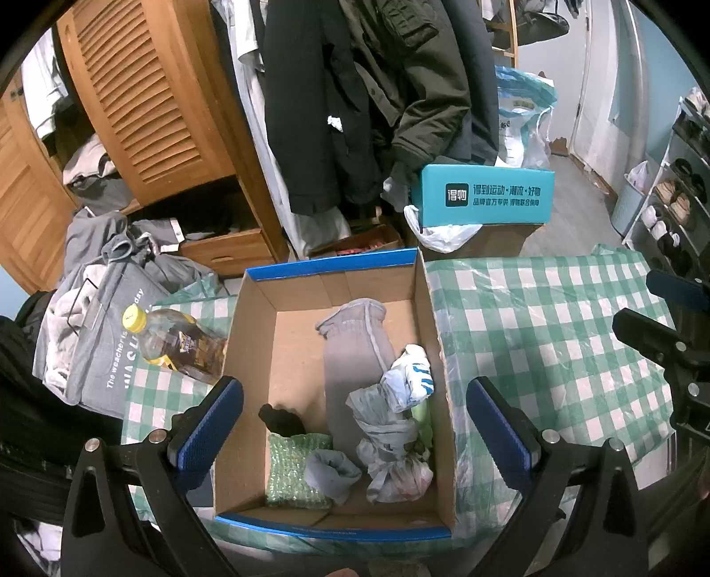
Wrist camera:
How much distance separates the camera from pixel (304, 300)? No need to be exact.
Approximately 16 in.

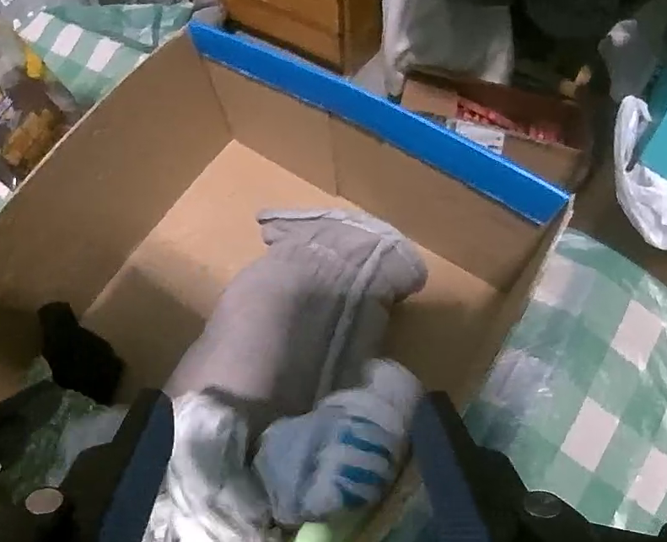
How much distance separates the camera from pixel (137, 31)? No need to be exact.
Approximately 20 in.

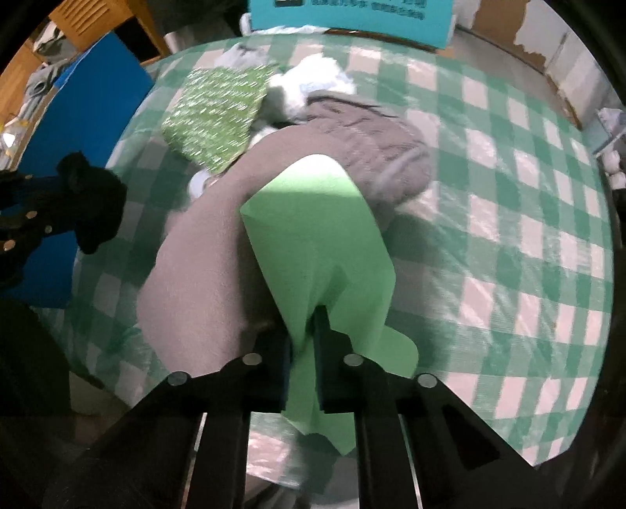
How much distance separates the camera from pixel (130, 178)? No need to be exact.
Approximately 7 in.

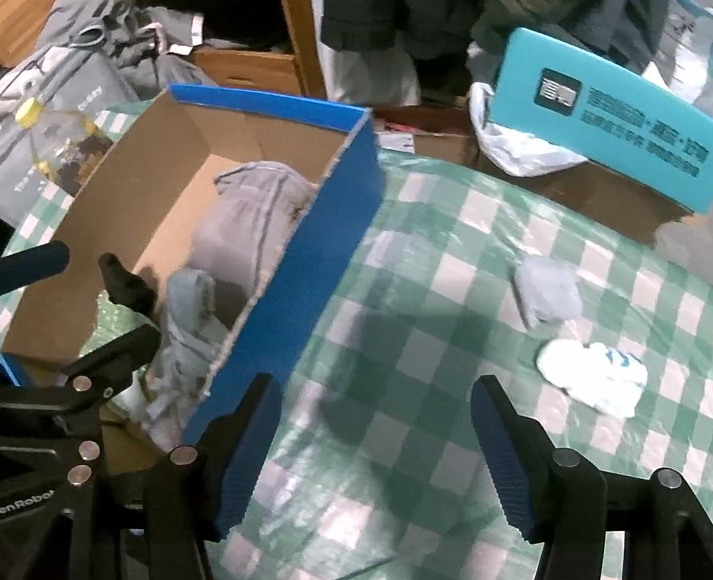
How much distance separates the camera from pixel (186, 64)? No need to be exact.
Approximately 31 in.

